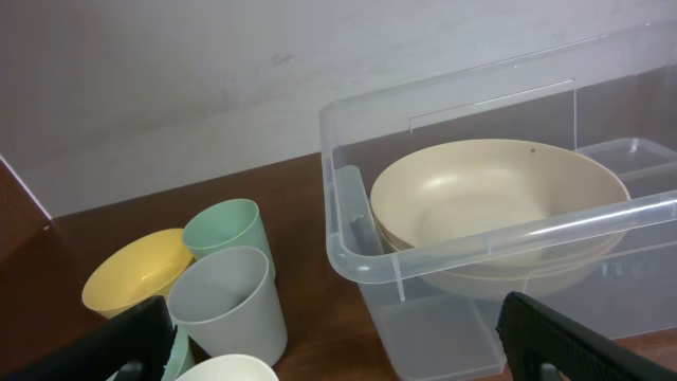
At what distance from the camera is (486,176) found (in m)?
0.373

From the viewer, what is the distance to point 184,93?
559 millimetres

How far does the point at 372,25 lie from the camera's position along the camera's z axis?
0.527 meters

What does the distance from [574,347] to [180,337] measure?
267mm

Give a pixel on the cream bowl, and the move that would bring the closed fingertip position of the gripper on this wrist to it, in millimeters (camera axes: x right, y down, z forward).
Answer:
(497,201), offset (163, -23, 256)

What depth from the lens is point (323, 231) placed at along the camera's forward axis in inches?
16.54

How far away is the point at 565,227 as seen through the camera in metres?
0.164

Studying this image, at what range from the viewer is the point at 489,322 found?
0.206 meters

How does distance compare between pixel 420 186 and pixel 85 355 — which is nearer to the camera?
pixel 85 355

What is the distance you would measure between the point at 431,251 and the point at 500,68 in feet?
0.937

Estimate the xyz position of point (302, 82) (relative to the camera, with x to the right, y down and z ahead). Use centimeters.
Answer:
(-6.2, -17.8, 56.0)

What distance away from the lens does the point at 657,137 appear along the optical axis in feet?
1.293

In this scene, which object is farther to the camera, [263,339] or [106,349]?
[263,339]

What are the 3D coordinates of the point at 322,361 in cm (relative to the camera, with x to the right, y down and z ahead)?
(-1.4, 13.6, 27.3)

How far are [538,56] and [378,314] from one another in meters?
0.333

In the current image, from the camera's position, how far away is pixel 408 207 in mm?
351

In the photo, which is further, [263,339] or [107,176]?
[107,176]

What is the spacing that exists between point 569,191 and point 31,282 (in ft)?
2.238
